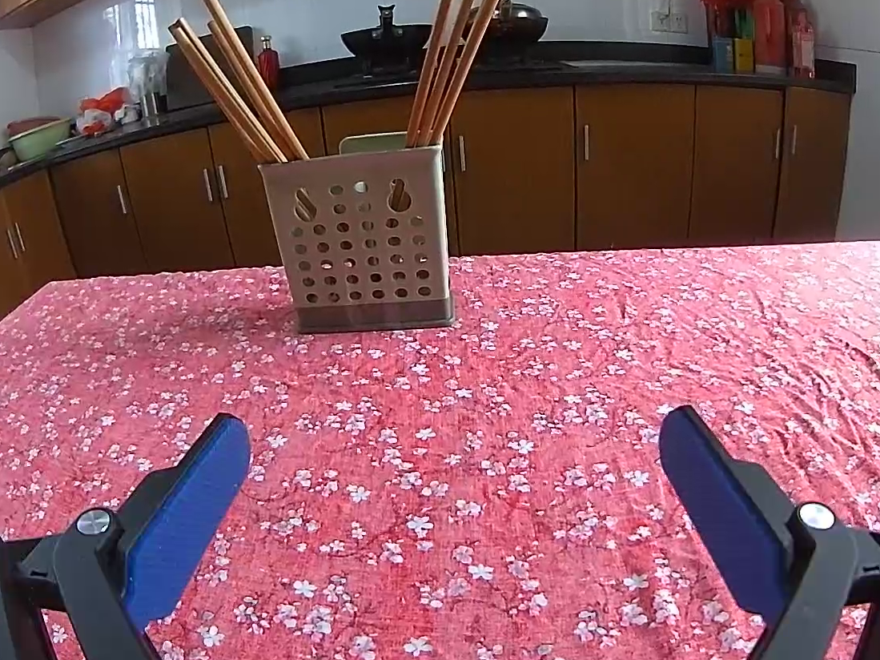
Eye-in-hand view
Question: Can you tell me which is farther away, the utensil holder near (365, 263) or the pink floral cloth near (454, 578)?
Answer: utensil holder

